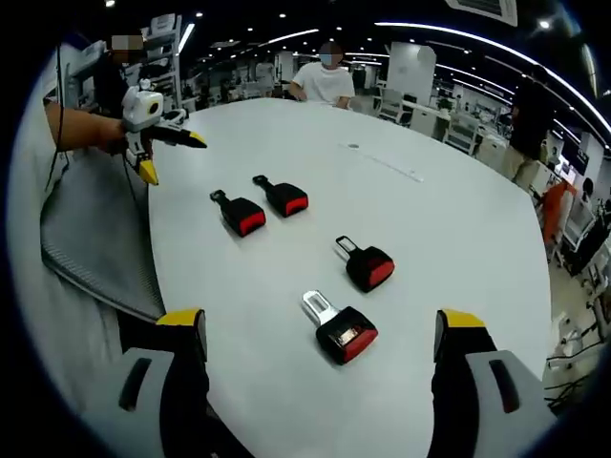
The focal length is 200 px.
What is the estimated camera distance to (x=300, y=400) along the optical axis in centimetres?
14.5

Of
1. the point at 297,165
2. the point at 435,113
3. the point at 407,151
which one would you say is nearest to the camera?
the point at 297,165

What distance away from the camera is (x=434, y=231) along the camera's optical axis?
1.175ft

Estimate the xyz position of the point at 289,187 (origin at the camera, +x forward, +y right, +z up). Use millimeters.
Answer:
(368, -41, 75)

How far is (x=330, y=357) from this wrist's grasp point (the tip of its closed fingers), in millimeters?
97

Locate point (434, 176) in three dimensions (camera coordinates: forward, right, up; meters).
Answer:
(0.589, 0.420, 0.178)

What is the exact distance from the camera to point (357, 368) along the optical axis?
0.570 feet

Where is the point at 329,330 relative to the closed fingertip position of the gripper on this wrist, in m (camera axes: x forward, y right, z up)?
(0.059, 0.014, -0.041)

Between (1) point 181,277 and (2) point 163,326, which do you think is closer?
(2) point 163,326

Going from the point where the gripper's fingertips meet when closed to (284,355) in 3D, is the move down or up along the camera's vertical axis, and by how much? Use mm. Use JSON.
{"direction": "down", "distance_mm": 73}

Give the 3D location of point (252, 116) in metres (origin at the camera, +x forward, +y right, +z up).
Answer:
(0.983, -0.335, 0.625)

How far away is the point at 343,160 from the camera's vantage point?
579 millimetres

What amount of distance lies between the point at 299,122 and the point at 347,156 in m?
0.42

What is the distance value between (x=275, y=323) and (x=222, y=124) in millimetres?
1028

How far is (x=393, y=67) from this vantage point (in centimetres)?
355.6

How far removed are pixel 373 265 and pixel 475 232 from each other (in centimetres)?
34.7

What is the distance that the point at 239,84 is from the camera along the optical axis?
3.77m

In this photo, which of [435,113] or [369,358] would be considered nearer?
[369,358]

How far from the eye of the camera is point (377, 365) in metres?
0.17

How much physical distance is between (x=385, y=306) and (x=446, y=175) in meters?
0.63

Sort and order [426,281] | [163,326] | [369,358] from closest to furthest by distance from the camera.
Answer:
[163,326]
[369,358]
[426,281]

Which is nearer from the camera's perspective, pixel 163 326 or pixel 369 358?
pixel 163 326

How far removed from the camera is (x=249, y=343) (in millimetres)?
187

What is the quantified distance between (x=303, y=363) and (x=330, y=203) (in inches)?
11.55

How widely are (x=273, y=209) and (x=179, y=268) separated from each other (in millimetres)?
197

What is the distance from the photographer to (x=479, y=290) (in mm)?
249

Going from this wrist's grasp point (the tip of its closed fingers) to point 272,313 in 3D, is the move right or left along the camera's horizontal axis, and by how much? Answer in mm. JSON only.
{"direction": "left", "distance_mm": 50}
